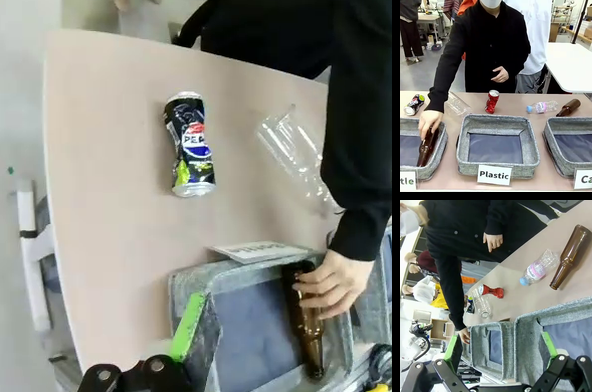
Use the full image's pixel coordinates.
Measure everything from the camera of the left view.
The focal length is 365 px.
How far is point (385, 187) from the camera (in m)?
0.46
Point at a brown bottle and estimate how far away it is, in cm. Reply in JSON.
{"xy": [308, 338], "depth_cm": 54.2}
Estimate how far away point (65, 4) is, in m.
1.29
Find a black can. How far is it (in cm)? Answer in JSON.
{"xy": [190, 145], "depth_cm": 45.7}
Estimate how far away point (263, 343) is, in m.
0.52
